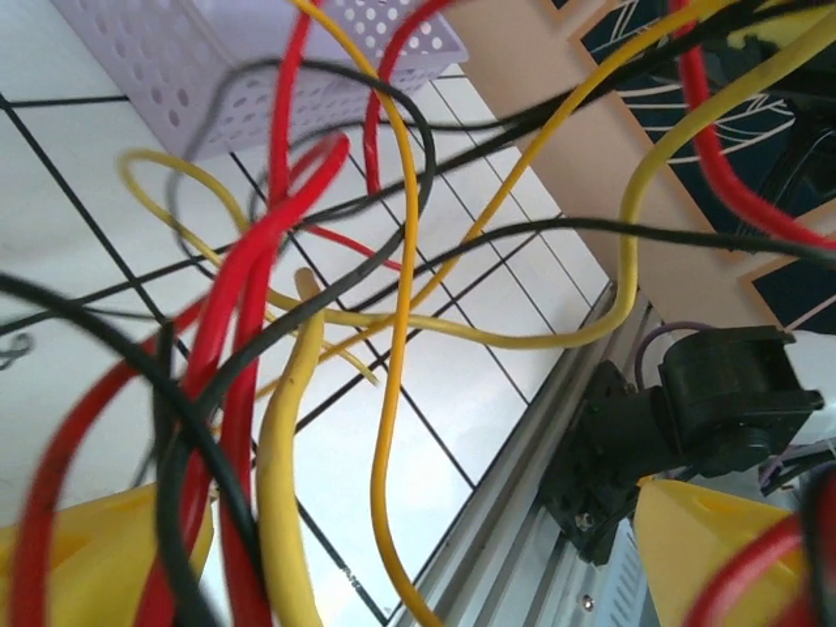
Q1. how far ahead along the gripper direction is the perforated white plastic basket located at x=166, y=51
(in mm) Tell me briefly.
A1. 208mm along the approach axis.

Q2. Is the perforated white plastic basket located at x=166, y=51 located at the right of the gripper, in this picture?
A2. No.

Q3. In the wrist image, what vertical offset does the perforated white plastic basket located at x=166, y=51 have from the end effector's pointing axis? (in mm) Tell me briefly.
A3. It's 77mm up.

